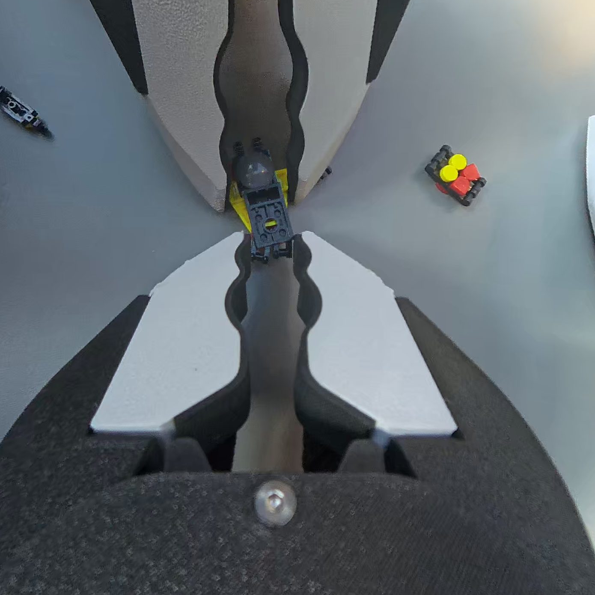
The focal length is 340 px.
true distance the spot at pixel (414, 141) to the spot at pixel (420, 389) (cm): 15
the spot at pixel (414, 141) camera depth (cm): 18
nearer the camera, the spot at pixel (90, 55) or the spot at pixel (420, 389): spot at pixel (420, 389)
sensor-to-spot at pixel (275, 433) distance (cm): 15
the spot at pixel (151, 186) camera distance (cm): 14
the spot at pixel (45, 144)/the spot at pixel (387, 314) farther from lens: spot at pixel (45, 144)
